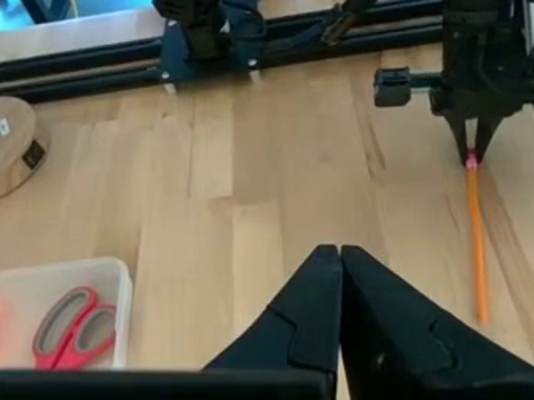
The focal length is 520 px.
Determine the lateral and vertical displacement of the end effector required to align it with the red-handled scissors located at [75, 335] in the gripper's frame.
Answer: Left 7.8 inches, then down 8.6 inches.
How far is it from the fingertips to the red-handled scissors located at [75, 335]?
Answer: 15.9 inches.
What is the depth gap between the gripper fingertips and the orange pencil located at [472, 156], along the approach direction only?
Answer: 15.1 inches.
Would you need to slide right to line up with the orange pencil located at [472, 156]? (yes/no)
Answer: Yes.
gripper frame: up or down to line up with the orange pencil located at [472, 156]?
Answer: Down.
